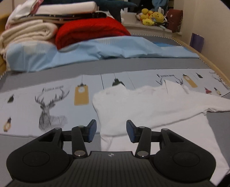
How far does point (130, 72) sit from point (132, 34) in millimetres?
855

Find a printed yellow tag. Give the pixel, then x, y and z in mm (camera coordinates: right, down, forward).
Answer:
(81, 94), at (-131, -7, 440)

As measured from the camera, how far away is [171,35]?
118.4 centimetres

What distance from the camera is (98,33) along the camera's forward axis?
632mm

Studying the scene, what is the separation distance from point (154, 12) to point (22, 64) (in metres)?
1.62

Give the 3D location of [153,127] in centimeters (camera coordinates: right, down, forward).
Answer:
(13.5, 10.0, 32.6)

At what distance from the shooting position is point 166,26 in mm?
1179

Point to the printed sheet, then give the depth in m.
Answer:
[29,103], 0.395 m

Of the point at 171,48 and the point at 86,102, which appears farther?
the point at 171,48

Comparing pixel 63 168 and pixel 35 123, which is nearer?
pixel 63 168

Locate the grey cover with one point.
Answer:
(109, 67)

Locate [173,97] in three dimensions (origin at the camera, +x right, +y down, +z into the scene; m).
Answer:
(0.282, 0.002, 0.434)

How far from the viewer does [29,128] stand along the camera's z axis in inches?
12.14

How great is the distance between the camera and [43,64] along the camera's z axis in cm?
60.9

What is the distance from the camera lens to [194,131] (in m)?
0.30

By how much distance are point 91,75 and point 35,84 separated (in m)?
0.33

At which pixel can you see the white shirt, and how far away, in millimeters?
(150, 109), 389 millimeters

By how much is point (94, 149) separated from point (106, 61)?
52.6 cm

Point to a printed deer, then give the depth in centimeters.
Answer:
(48, 106), 39.1 centimeters

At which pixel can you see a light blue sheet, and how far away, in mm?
(100, 50), 644 mm

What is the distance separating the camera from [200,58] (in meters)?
0.81

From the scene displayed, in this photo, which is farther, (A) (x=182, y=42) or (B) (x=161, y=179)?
(A) (x=182, y=42)

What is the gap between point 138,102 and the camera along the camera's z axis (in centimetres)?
41.1
